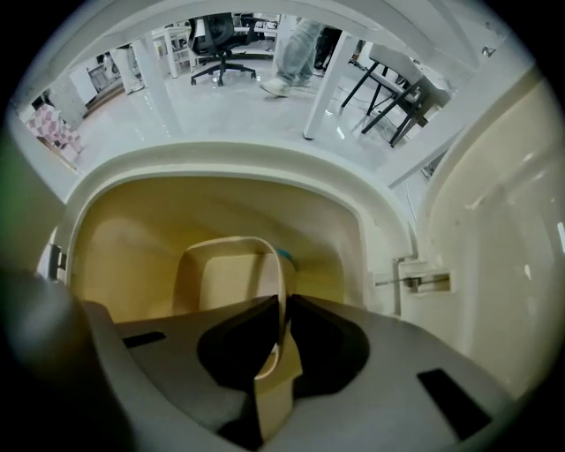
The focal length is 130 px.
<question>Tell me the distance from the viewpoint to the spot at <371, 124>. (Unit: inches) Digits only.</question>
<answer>29.7</answer>
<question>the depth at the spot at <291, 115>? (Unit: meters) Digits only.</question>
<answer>0.735</answer>
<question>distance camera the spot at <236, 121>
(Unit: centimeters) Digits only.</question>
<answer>64.2</answer>
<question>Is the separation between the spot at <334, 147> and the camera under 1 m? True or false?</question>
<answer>True</answer>
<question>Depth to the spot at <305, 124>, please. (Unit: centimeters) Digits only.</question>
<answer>71.7</answer>
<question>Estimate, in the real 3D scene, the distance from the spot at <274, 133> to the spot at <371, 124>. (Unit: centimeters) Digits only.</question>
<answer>77.0</answer>
